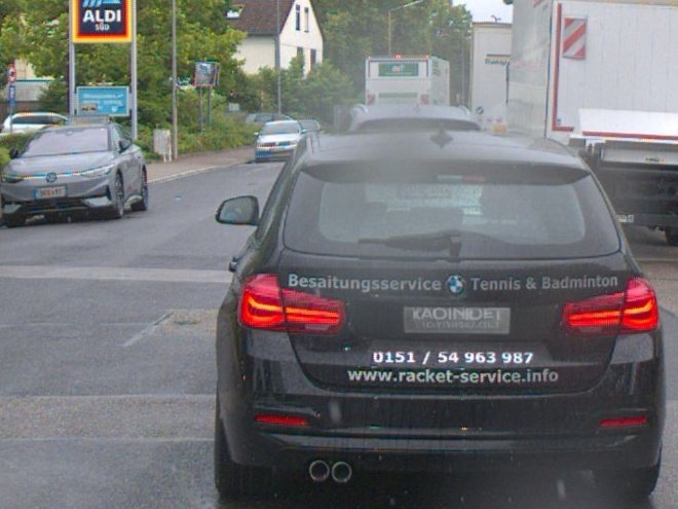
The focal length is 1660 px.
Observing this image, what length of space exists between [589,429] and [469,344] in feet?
1.64

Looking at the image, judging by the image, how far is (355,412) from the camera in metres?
5.82

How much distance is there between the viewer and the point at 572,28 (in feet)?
61.6

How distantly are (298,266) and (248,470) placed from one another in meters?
0.70

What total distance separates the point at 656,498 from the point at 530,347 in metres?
0.67

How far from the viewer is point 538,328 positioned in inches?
232

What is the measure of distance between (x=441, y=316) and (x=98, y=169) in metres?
20.7

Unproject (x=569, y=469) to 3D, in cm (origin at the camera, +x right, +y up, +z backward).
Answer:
(80, -71, -582)

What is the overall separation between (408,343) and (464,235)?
583 mm

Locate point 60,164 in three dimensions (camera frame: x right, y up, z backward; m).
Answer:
(-4.38, 1.36, -26.27)

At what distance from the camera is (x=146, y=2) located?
67320 millimetres

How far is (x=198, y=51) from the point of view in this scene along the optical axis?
66.6 m

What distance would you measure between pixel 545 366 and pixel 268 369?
0.97m

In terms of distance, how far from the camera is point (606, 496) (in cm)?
591

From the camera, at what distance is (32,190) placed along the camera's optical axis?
2596 centimetres

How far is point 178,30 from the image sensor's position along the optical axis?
2601 inches

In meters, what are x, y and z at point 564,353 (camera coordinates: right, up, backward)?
(0.79, -0.33, -5.82)

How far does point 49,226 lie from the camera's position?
25285 millimetres
